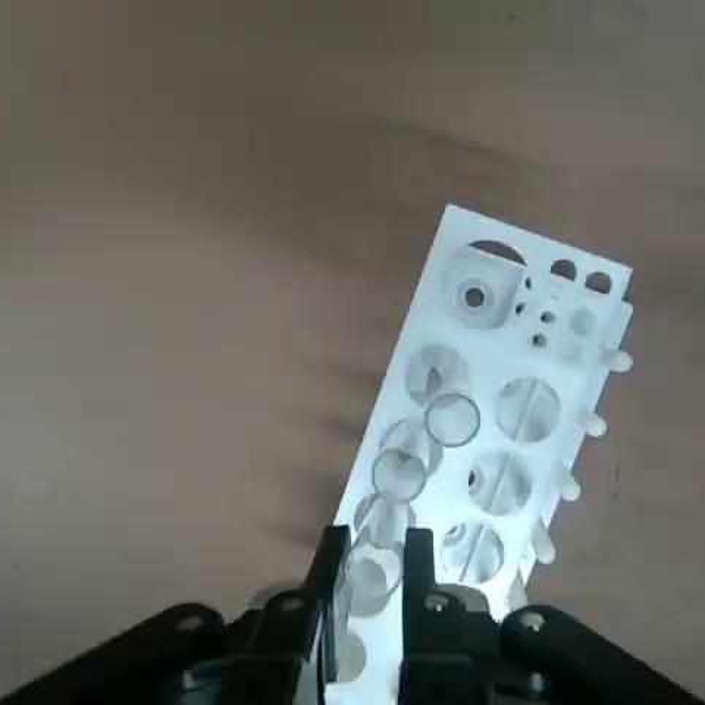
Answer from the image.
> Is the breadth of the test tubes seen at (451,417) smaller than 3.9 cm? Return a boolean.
true
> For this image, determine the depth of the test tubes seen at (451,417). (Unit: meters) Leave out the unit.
0.184
